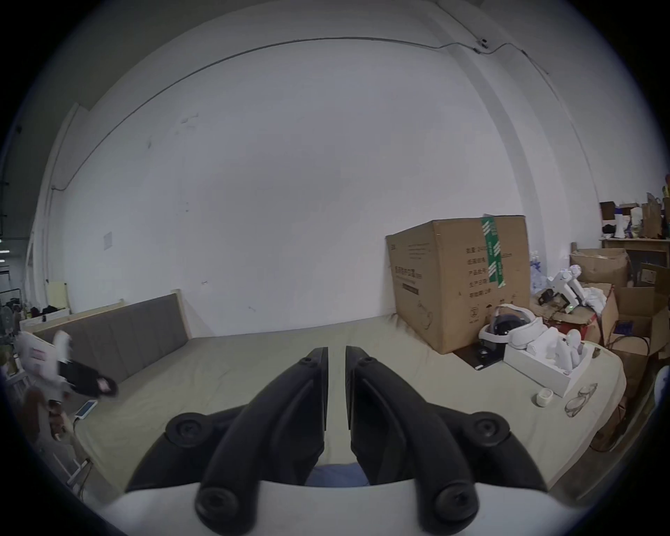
Please report the distance between the lens and the surface at (250,243). A rough figure will do. Answer: around 47 in
Looking at this photo, what's the depth of the surface at (379,151)? A rough figure will do. Answer: around 47 in
The surface at (320,324) vs the surface at (461,248), which is nearer the lens? Answer: the surface at (461,248)
how far the surface at (461,248) from the surface at (193,305)
A rough figure will do. Answer: around 65 in
I want to know how far the surface at (320,324) is from the surface at (474,142). A rough figure will do. Answer: around 77 in
